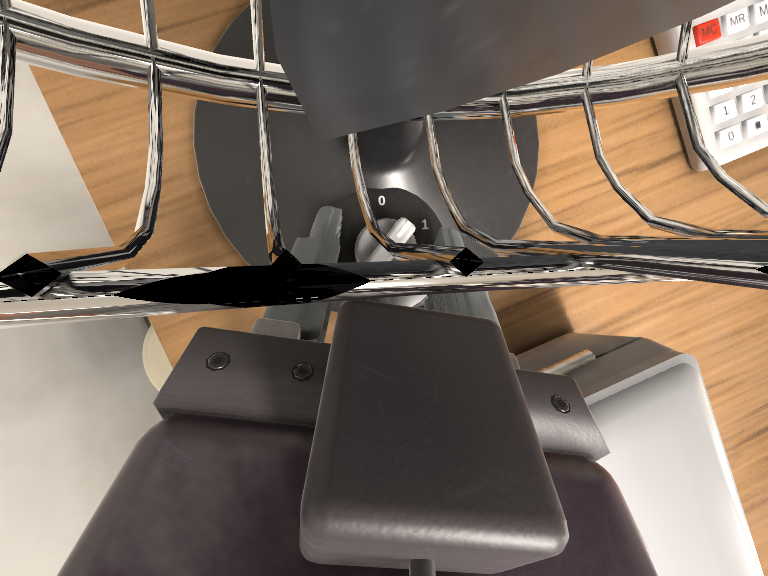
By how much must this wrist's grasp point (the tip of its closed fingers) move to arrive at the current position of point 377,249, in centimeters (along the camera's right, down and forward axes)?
(-0.4, 0.6, -1.5)

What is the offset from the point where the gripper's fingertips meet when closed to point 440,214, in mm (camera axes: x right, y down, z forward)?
(31, -19, 21)

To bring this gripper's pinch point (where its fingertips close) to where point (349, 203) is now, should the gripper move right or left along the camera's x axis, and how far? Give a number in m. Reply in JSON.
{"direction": "left", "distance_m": 0.020}

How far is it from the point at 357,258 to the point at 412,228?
0.106 feet

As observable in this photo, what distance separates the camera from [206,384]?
6.2 centimetres

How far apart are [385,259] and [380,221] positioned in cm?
2.2

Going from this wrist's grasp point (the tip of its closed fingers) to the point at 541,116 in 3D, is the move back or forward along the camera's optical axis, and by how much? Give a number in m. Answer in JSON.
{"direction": "forward", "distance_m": 0.054}

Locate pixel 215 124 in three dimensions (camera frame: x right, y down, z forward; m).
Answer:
(-0.094, -0.091, 0.173)

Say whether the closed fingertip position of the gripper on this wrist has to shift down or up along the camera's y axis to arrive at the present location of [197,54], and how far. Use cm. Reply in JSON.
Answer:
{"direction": "up", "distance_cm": 1.8}

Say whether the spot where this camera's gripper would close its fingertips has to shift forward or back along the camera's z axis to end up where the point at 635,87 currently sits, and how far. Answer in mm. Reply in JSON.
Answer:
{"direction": "back", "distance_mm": 93}

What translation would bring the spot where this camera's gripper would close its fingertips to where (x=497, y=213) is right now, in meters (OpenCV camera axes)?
(0.068, -0.022, 0.033)

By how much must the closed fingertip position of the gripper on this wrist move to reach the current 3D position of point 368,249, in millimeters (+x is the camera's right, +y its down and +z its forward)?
(-9, 5, -5)

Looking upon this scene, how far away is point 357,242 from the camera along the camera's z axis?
0.15 metres

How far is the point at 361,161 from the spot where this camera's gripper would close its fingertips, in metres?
0.04

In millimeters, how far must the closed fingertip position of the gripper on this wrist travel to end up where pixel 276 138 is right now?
82

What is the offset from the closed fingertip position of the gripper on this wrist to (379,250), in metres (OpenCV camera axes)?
(-0.003, 0.006, -0.015)

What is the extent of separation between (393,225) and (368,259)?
2.3 cm

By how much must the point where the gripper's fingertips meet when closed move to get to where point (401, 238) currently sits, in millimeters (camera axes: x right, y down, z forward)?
(7, 1, -15)

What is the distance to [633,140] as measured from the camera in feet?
0.71

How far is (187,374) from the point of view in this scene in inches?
2.46
